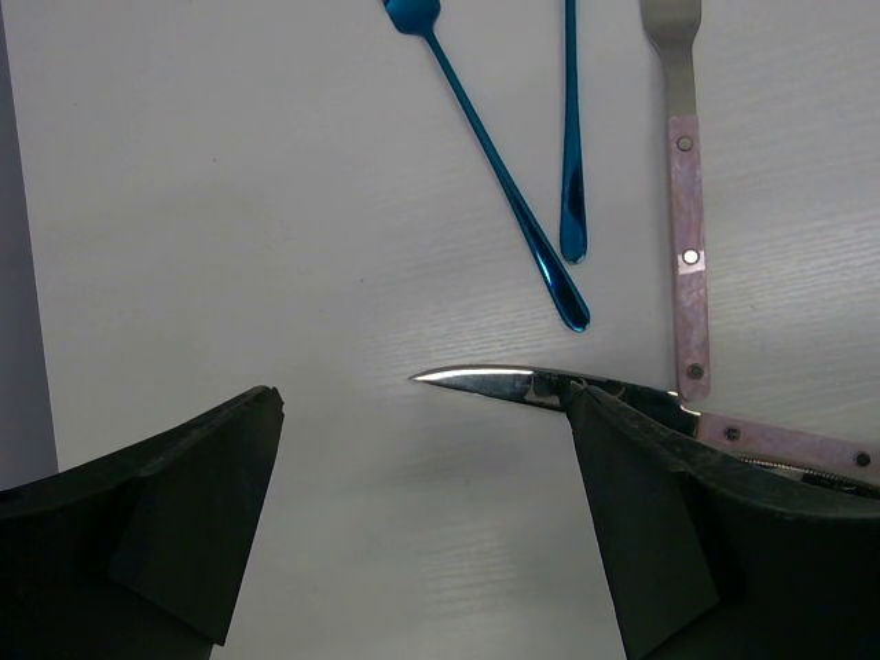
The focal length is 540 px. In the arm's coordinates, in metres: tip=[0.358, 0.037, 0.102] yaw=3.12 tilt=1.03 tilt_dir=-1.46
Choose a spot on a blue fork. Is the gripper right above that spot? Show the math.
Blue fork: pixel (420, 26)
Going straight down, the gripper lands at: (474, 398)
Offset right in the picture ~ -0.021 m
Offset up in the picture ~ 0.171 m
Picture right, in the arm's axes = (cos(yaw), sin(yaw)) = (cos(3.12), sin(3.12)) = (-1.000, 0.022)
Picture up, in the arm's axes = (-sin(yaw), cos(yaw)) = (-0.022, -1.000)
Move = offset right * picture right + offset up * picture up = -0.021 * (-1.000, 0.022) + 0.171 * (-0.022, -1.000) = (0.017, -0.171) m
Target = tip + move = (0.358, 0.037) + (0.017, -0.171) = (0.375, -0.134) m
Distance to move = sqrt(0.017**2 + (-0.171)**2) = 0.172 m
Lined up (within 0.02 m)? 0.172 >= 0.02, so no
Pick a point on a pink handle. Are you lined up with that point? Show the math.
Pink handle: pixel (685, 171)
Going straight down, the gripper lands at: (474, 398)
Offset right in the picture ~ 0.090 m
Offset up in the picture ~ 0.092 m
Picture right, in the arm's axes = (cos(yaw), sin(yaw)) = (cos(3.12), sin(3.12)) = (-1.000, 0.022)
Picture up, in the arm's axes = (-sin(yaw), cos(yaw)) = (-0.022, -1.000)
Move = offset right * picture right + offset up * picture up = 0.090 * (-1.000, 0.022) + 0.092 * (-0.022, -1.000) = (-0.092, -0.090) m
Target = tip + move = (0.358, 0.037) + (-0.092, -0.090) = (0.266, -0.053) m
Distance to move = sqrt((-0.092)**2 + (-0.090)**2) = 0.129 m
Lined up (within 0.02 m)? 0.129 >= 0.02, so no
